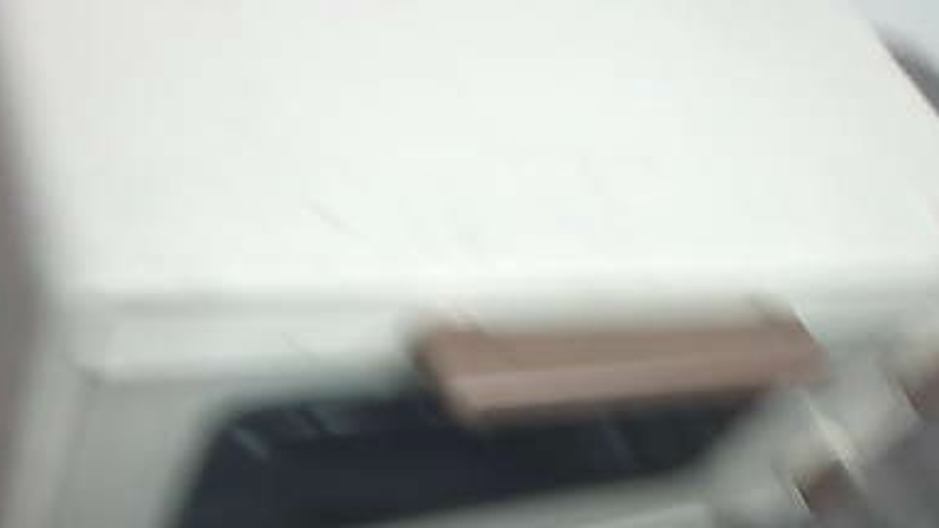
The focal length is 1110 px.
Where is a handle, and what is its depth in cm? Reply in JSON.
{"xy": [492, 375], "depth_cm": 26.7}
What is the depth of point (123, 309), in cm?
22.6
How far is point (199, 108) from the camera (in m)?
0.258
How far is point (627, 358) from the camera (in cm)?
29.2
